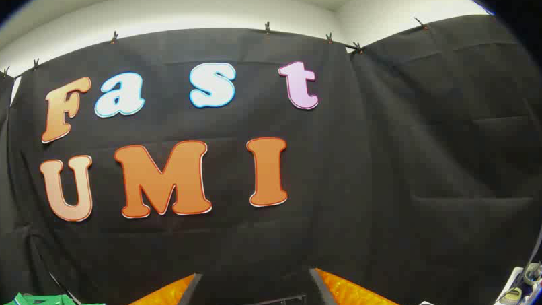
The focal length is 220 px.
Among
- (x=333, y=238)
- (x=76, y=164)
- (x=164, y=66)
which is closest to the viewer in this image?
(x=76, y=164)

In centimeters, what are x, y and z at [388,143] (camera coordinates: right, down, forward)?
(65.2, -8.2, 108.1)

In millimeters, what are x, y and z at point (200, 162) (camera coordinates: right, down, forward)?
(-277, 41, 818)

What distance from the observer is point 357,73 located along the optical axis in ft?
4.058

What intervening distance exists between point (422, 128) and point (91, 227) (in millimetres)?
1676

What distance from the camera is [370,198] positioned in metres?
1.089

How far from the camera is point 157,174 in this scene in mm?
752

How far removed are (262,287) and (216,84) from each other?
1.090 meters

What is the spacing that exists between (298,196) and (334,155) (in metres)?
0.299

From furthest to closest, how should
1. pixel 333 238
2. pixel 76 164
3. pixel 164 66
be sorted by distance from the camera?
pixel 333 238, pixel 164 66, pixel 76 164

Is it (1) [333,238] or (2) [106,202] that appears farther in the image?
(1) [333,238]

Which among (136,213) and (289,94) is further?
(289,94)

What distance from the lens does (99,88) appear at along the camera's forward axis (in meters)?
0.692

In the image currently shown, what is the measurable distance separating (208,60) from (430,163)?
1.212 metres

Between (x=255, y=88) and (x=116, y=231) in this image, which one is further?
(x=255, y=88)

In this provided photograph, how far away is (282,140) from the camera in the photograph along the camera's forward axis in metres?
0.954

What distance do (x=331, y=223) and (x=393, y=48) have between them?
1.267 meters

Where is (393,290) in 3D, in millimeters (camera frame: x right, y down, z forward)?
(739, 856, 839)

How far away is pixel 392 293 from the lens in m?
0.836

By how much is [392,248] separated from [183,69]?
4.789 ft

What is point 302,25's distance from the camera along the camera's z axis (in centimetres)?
119.8

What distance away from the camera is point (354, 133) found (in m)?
1.115

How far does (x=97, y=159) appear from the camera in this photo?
66.6 cm
